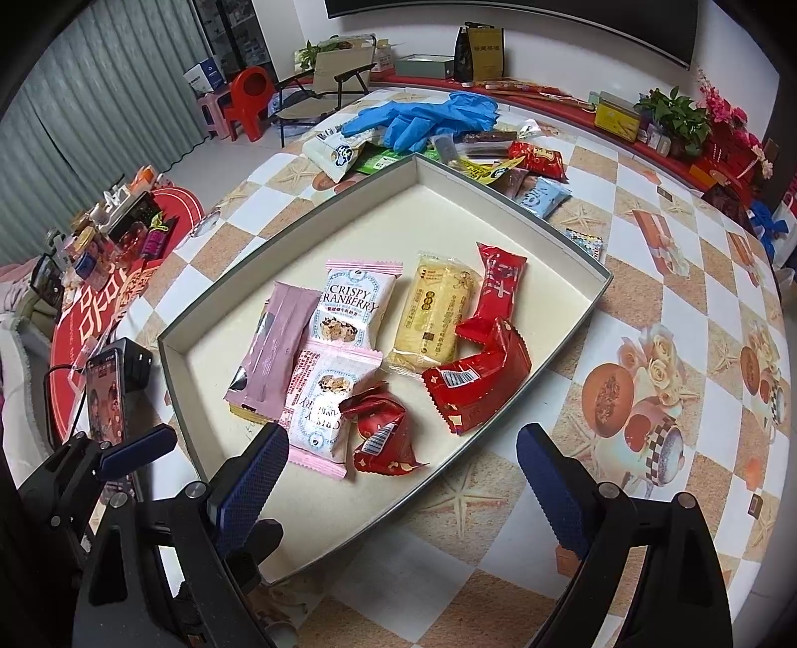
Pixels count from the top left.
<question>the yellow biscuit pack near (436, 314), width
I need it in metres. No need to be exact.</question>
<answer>0.03 metres, roughly.</answer>
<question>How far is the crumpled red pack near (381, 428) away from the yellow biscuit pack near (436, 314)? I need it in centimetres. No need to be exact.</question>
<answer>Close to 8 centimetres.</answer>
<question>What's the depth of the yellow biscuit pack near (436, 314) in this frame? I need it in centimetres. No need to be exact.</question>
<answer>I'd estimate 19 centimetres.</answer>
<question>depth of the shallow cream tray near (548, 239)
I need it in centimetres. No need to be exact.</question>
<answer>Approximately 20 centimetres.</answer>
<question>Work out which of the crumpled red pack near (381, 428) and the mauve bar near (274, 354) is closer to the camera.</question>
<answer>Going with the crumpled red pack.</answer>
